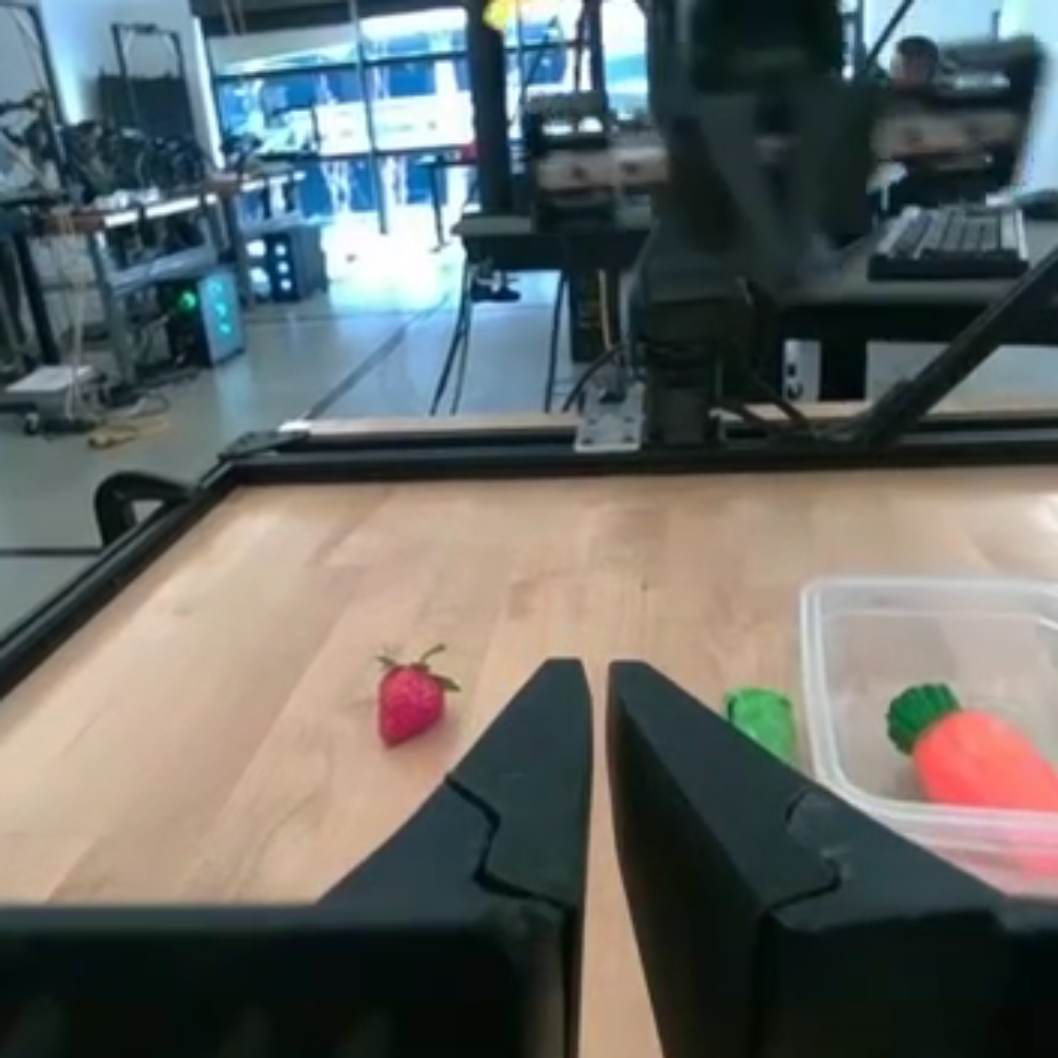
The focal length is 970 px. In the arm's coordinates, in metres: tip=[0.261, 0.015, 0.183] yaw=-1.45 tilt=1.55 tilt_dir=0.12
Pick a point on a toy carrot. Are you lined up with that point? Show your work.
Toy carrot: pixel (981, 768)
Going straight down, the gripper lands: below the image
Gap right in the image ≈ 0.146 m
Gap up in the image ≈ 0.201 m
Image right, in the arm's axes = (cos(yaw), sin(yaw)) = (cos(-1.45), sin(-1.45)) = (0.121, -0.993)
Image up, in the arm's axes = (-sin(yaw), cos(yaw)) = (0.993, 0.121)
Move = gap right × image right + gap up × image up = 0.146 × (0.121, -0.993) + 0.201 × (0.993, 0.121) = (0.217, -0.121) m
Target = tip + move = (0.261, 0.015) + (0.217, -0.121) = (0.478, -0.106) m
Length of the move = √(0.217² + (-0.121)²) = 0.248 m
Lined up (within 0.02 m)? 0.248 ≥ 0.02, so no
